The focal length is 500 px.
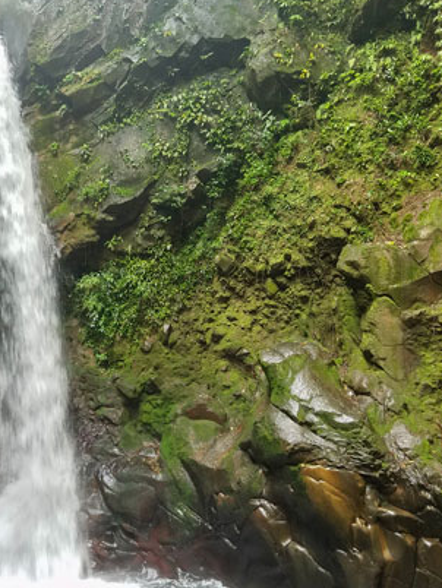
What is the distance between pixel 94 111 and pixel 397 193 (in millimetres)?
7150

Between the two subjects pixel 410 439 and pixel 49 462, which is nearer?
pixel 410 439

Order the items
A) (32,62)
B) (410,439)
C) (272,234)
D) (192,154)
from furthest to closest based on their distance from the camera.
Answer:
(32,62) → (192,154) → (272,234) → (410,439)

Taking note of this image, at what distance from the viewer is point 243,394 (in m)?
7.47

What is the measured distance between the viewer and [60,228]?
399 inches

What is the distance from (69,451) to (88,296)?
9.78 ft

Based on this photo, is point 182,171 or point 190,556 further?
point 182,171

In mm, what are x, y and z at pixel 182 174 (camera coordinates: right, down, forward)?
(-783, -2348, 9857)

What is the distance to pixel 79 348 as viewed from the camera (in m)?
9.38

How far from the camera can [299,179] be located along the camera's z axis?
28.9 ft

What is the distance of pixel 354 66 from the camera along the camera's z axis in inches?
365

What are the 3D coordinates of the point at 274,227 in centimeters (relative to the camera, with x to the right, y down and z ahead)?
(89, -112, 854)

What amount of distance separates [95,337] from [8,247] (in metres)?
2.62

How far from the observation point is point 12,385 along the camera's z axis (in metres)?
9.00

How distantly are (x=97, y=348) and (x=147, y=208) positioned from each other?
2986 millimetres

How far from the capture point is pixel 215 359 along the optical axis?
26.5 feet

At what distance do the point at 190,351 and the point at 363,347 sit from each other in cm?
287

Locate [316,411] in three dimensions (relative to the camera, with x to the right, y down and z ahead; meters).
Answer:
(1.21, 1.51, 6.38)

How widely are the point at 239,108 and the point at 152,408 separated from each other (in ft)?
20.1

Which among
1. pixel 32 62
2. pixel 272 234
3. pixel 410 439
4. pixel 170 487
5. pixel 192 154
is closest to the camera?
pixel 410 439

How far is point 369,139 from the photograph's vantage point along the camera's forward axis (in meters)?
8.42

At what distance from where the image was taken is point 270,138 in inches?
374

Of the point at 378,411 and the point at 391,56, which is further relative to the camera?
the point at 391,56
